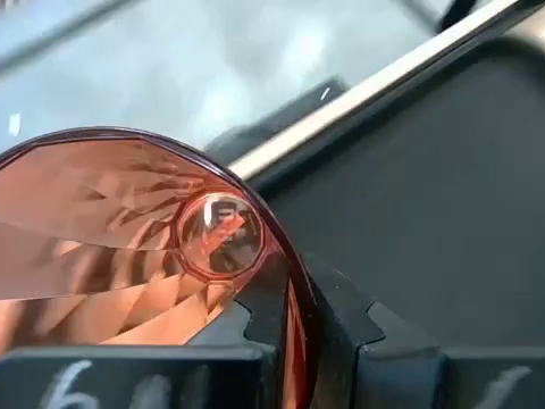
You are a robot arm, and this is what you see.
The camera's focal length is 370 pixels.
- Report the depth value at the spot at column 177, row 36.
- 154.2 centimeters.
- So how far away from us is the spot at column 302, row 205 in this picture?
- 39.9 centimeters.
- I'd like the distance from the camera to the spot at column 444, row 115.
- 42.8 centimeters.
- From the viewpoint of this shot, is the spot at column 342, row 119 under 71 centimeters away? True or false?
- True.
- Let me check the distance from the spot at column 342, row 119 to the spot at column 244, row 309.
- 36.6 centimeters.
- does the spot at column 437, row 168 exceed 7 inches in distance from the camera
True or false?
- True.
